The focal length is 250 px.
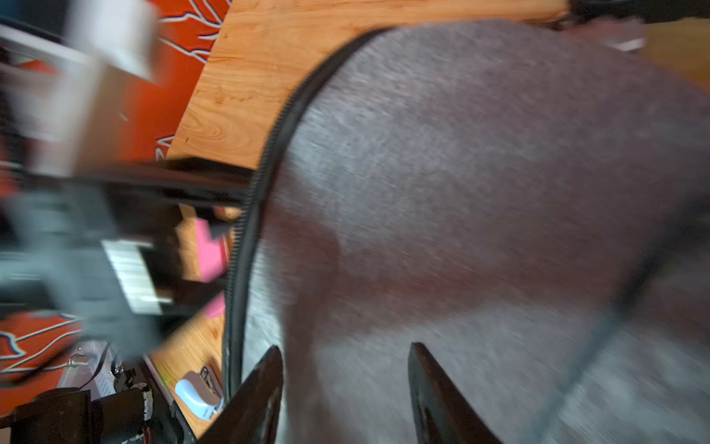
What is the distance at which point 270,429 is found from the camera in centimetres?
7.9

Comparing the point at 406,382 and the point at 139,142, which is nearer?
the point at 406,382

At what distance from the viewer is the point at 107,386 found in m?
0.45

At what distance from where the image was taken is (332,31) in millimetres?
374

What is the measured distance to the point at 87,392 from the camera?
34.8 centimetres

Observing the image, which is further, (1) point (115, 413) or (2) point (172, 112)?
(2) point (172, 112)

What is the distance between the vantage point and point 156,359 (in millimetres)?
410

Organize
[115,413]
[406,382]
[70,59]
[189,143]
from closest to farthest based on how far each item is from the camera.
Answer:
[70,59]
[406,382]
[115,413]
[189,143]

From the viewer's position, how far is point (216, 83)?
1.635ft

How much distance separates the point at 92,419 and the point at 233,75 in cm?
54.1

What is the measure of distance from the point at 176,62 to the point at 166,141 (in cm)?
16.0

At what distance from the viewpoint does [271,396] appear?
0.08m

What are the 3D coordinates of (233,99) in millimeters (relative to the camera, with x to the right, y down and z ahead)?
(-210, -199, 459)

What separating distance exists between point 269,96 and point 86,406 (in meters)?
0.48

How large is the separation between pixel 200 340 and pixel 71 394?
0.16 m

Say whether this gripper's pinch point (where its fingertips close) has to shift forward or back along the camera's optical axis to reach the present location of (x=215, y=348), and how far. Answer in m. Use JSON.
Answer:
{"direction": "forward", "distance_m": 0.259}

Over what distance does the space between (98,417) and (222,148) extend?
0.40 meters

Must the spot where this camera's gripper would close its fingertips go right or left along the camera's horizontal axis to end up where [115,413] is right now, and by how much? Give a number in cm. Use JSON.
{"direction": "left", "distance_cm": 32.6}

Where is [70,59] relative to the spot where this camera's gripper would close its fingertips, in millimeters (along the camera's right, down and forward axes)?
(-127, -118, 20)

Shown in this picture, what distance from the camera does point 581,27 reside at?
0.606 ft

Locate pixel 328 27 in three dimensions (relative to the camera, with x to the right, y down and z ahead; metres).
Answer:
(-0.029, -0.267, 0.379)

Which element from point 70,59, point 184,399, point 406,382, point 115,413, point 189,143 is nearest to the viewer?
point 70,59

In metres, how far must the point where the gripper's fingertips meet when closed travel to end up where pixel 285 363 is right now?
0.09

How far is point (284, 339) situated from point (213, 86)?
0.52m

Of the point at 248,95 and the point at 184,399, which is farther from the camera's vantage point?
the point at 248,95

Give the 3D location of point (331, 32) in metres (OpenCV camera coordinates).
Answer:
(-0.024, -0.257, 0.374)

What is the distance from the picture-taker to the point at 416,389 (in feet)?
0.28
